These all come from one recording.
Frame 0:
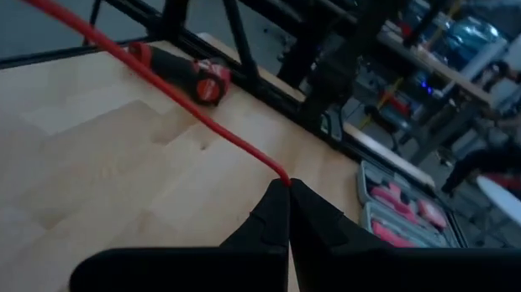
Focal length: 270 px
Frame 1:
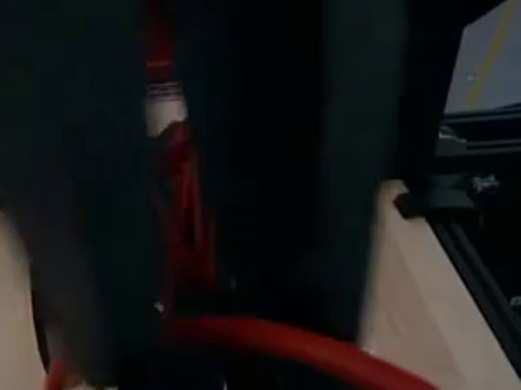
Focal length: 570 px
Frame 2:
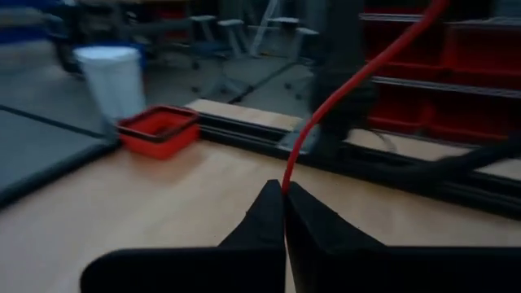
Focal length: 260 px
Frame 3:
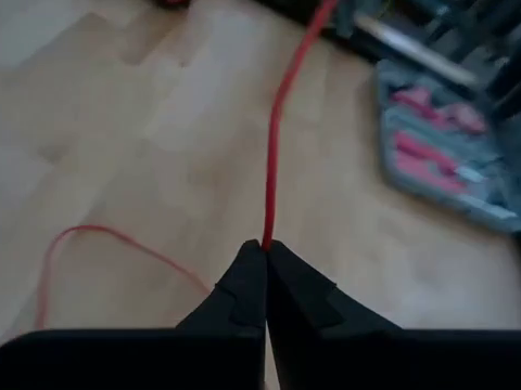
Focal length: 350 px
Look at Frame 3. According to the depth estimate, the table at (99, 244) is 10 inches from the camera.
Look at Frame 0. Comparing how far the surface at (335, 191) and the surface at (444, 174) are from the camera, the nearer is the surface at (335, 191).
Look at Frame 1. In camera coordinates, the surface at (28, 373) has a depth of 13 inches.
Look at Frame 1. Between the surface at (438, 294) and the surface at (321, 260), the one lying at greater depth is the surface at (438, 294).
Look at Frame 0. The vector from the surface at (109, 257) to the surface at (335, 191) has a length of 18 inches.
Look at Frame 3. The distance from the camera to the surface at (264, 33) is 20 inches.
